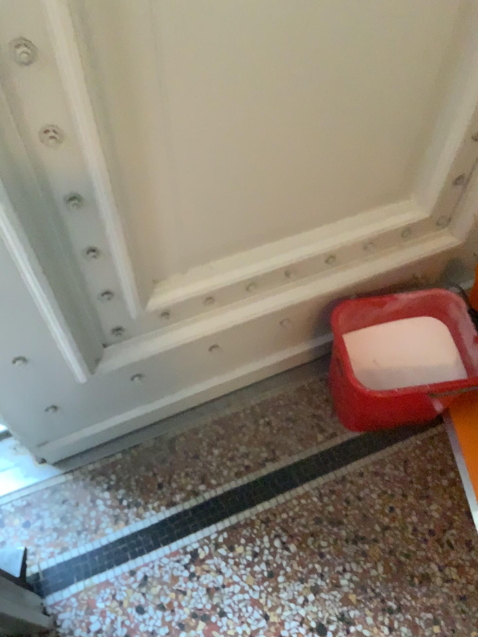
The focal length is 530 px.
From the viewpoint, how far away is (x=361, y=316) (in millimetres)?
1207

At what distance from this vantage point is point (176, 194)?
798 mm

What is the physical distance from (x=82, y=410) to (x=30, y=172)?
0.62 metres

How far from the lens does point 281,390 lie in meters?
1.33

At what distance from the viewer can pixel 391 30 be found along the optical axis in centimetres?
72

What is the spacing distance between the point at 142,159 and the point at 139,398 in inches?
24.4

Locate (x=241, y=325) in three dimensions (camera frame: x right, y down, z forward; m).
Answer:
(0.01, 0.03, 1.14)

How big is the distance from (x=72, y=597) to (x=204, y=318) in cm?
62

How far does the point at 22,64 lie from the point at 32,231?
0.21 metres

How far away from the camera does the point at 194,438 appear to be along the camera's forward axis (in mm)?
1265

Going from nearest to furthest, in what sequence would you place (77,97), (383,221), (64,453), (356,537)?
(77,97) < (383,221) < (356,537) < (64,453)

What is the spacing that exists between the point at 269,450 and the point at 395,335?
1.30ft

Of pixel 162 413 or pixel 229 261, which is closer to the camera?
pixel 229 261

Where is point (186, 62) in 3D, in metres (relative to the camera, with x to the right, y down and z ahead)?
(-0.06, -0.30, 0.64)

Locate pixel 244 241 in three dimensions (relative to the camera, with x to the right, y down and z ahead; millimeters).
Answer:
(11, -126, 954)

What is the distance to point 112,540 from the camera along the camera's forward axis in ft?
3.71

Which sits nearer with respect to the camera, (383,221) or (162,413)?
(383,221)

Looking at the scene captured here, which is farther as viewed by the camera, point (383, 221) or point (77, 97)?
point (383, 221)

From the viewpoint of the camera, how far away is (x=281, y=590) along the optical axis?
1082mm

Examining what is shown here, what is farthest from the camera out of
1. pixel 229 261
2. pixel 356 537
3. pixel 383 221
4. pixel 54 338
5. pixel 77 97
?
pixel 356 537

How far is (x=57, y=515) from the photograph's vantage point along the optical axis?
1156mm

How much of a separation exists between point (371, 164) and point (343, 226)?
0.14 meters

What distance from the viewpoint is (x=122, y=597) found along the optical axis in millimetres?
1076
